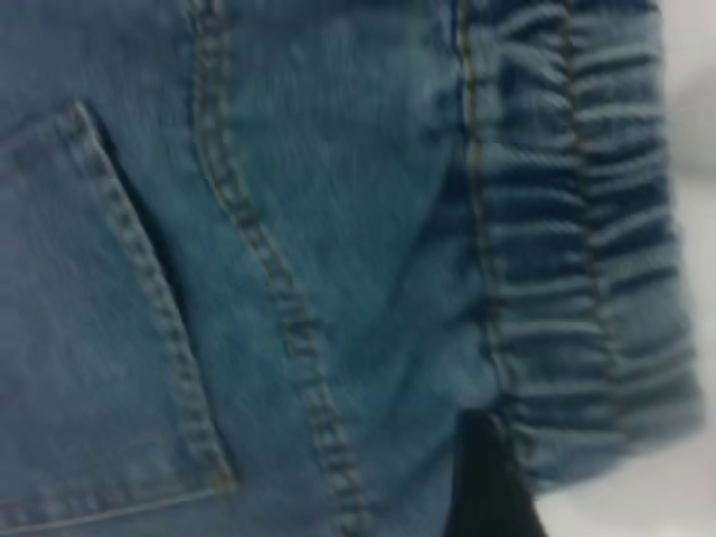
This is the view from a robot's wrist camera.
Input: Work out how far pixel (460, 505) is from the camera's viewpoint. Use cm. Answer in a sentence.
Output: The camera is 9.2 cm from pixel (460, 505).
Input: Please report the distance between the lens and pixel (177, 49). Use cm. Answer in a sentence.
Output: I'd estimate 19.6 cm.
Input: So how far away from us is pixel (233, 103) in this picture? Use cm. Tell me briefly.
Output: Looks like 19.2 cm.
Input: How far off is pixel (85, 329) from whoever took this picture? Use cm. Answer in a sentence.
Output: I'd say 22.9 cm.
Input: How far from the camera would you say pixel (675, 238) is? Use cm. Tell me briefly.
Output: About 15.5 cm from the camera.
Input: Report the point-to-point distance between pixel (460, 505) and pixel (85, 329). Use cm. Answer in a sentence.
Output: That's roughly 17.2 cm.
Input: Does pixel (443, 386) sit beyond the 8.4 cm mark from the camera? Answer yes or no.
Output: yes
